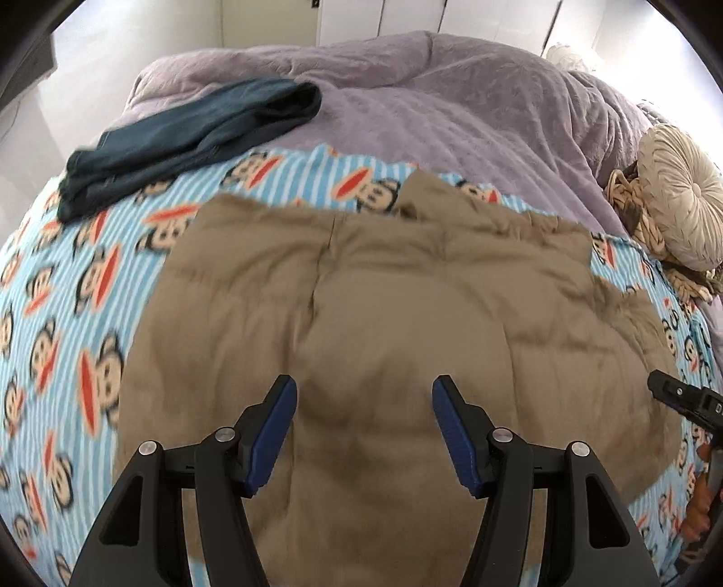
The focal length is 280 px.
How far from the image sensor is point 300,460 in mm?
129

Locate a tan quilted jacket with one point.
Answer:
(398,316)

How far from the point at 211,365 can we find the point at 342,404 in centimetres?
7.4

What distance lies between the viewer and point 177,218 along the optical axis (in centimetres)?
23.7

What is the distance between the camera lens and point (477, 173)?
36.4 centimetres

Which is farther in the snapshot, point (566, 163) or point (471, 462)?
point (566, 163)

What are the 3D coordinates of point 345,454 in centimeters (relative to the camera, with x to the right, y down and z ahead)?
(-1.0, 7.7, 13.1)

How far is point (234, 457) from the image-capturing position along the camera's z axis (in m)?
0.064

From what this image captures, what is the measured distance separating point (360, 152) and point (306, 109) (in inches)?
5.29

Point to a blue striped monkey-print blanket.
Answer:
(68, 325)

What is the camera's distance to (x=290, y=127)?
0.351 meters

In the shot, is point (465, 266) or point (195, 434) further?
point (465, 266)

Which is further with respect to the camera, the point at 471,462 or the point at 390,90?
the point at 390,90

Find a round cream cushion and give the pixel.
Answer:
(687, 194)

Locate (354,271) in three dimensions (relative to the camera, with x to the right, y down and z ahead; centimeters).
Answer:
(-0.6, -2.4, 18.2)

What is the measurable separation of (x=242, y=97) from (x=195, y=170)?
0.563 ft

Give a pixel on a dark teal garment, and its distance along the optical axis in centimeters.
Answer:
(190, 140), 28.1 centimeters

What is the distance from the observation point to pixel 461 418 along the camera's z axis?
0.079 metres

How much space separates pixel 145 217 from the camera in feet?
0.754

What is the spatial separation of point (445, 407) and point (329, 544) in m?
0.101

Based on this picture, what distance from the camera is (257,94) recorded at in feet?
1.057

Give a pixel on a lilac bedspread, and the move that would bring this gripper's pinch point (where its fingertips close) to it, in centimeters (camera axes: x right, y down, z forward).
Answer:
[429, 104], offset (14.6, -48.7, 35.6)
